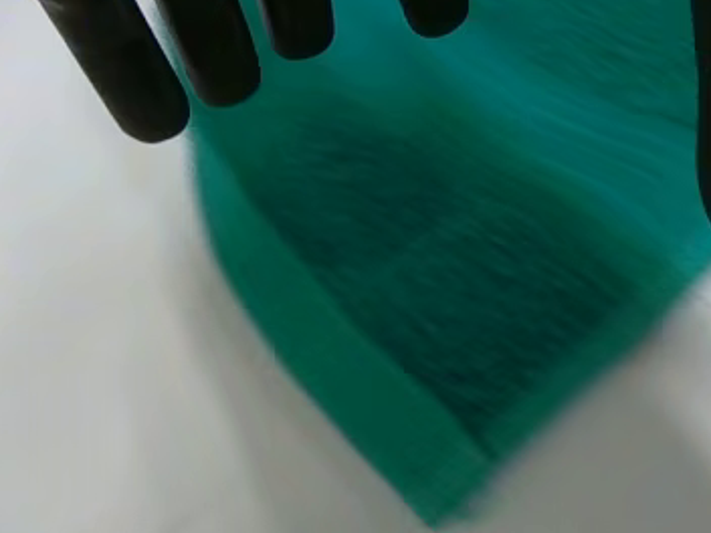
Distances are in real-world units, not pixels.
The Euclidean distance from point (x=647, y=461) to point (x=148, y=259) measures 15.3 cm.
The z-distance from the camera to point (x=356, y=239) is 20.6 cm.
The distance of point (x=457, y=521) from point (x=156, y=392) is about 9.1 cm.
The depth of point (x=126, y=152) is 27.6 cm.
